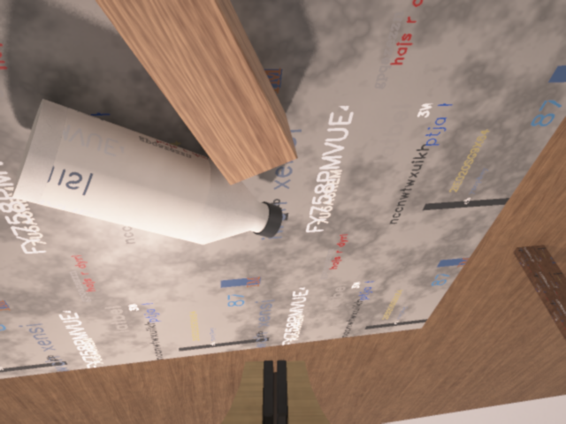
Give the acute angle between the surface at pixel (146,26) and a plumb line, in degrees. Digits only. 90
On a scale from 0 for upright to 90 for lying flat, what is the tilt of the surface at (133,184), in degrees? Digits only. 51
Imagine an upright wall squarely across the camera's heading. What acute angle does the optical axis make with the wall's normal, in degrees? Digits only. 39
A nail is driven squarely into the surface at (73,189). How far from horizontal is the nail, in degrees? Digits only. 76
